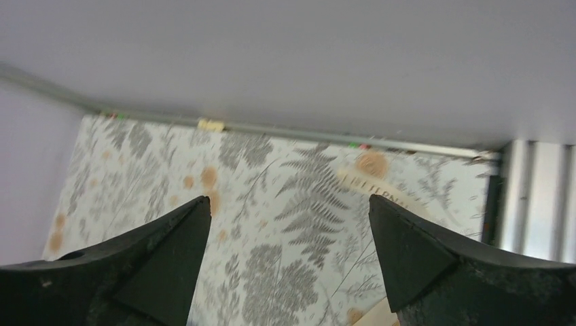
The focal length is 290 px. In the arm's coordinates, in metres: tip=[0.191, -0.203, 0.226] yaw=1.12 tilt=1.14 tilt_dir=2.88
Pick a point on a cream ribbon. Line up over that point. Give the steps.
Cream ribbon: at (358, 181)
Where the gripper would land: (363, 219)
Offset right in the picture ≈ -0.003 m
Offset up in the picture ≈ 0.045 m
Picture right, in the arm's axes = (cos(yaw), sin(yaw)) = (cos(1.12), sin(1.12)) = (0.436, 0.900)
Picture up, in the arm's axes = (-sin(yaw), cos(yaw)) = (-0.900, 0.436)
Move = offset right × picture right + offset up × picture up = -0.003 × (0.436, 0.900) + 0.045 × (-0.900, 0.436) = (-0.042, 0.017) m
New position = tip + move = (0.191, -0.203) + (-0.042, 0.017) = (0.149, -0.186) m
Distance to move = √((-0.042)² + 0.017²) = 0.045 m
Lined up already (within 0.02 m)? 0.045 ≥ 0.02, so no
